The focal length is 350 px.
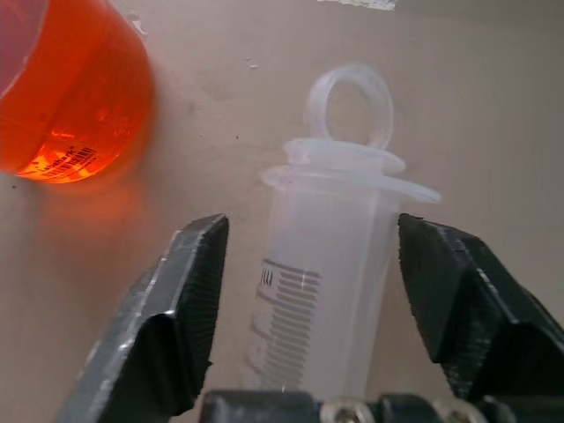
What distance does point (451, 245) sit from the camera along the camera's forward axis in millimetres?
76

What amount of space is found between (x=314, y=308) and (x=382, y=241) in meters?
0.03

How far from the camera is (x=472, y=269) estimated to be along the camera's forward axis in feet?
0.22

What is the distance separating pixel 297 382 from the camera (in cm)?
9.5

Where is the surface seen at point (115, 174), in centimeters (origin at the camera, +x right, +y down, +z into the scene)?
(-6.6, -1.5, 14.2)

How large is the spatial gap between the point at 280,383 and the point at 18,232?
0.419ft

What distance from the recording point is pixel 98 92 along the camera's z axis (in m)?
0.12

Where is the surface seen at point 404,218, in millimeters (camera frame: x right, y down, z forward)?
(38, 2, 105)

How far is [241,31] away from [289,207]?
0.09 metres

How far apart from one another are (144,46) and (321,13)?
0.08m

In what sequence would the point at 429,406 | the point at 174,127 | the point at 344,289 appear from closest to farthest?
1. the point at 429,406
2. the point at 344,289
3. the point at 174,127

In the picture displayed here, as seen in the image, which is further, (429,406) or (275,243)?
(275,243)

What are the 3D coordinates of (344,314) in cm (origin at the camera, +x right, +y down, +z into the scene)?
(1.8, 2.7, 9.2)

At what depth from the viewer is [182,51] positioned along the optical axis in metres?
0.15

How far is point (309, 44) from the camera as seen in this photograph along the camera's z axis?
13.5cm

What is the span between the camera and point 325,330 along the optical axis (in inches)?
3.63

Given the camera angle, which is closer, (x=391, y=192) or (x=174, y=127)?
(x=391, y=192)

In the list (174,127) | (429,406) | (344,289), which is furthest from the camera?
(174,127)

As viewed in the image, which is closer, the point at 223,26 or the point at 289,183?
the point at 289,183

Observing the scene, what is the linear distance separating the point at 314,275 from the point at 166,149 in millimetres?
85

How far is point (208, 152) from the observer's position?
137 millimetres

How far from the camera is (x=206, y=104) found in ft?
0.46
